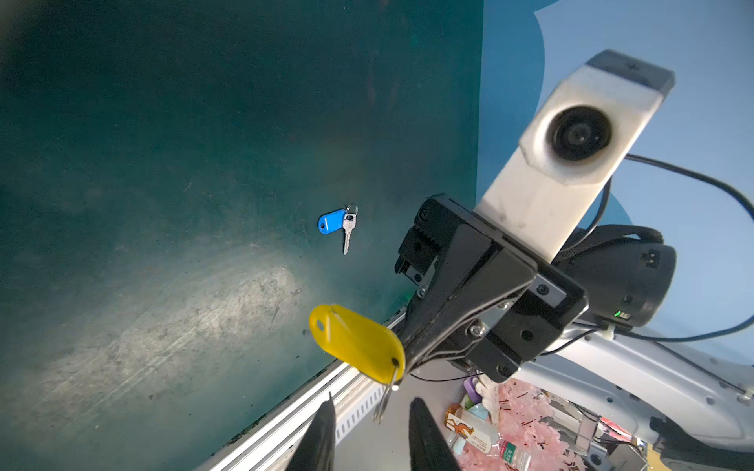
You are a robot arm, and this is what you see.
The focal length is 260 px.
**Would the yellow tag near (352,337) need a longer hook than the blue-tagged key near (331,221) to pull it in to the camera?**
No.

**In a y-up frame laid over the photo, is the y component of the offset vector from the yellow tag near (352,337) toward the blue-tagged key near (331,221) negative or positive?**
Positive.

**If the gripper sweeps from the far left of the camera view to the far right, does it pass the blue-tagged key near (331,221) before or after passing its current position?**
Before.

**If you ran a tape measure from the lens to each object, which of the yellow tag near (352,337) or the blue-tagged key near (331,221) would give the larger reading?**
The blue-tagged key.

